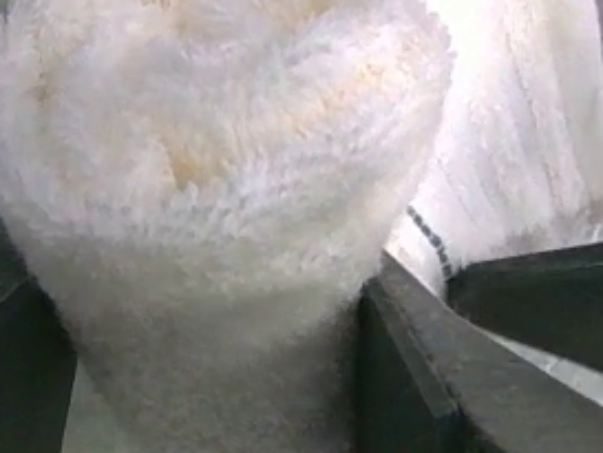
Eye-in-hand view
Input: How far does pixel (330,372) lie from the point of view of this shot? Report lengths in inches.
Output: 5.1in
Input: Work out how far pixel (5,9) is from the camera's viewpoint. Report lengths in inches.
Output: 5.3in
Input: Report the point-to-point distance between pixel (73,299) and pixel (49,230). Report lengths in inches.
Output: 0.5in
